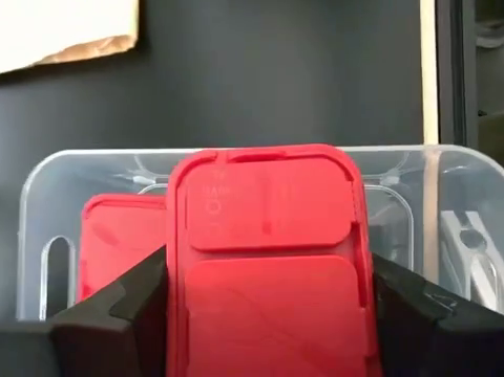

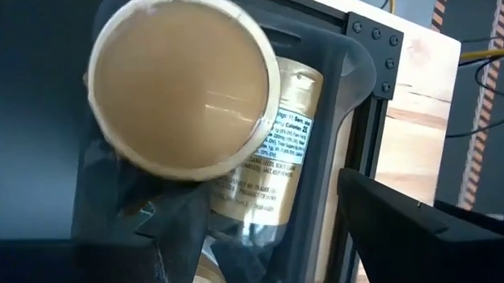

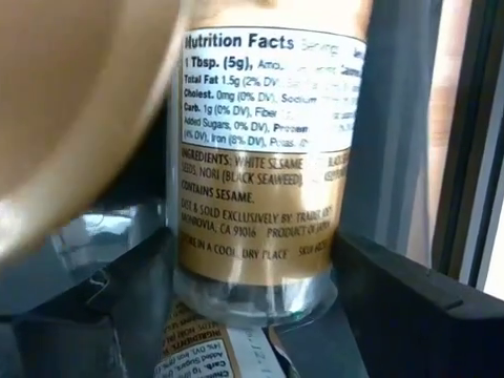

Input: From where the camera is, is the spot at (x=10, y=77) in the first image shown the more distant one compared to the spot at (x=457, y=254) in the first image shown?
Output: yep
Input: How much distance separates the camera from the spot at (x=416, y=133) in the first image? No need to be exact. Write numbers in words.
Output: twenty-one centimetres
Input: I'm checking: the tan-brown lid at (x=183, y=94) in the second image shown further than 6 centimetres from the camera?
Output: yep
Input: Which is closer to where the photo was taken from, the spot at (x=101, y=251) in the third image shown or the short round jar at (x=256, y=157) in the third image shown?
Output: the short round jar at (x=256, y=157) in the third image shown
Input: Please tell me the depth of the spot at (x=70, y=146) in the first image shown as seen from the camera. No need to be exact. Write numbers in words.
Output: twenty-three centimetres
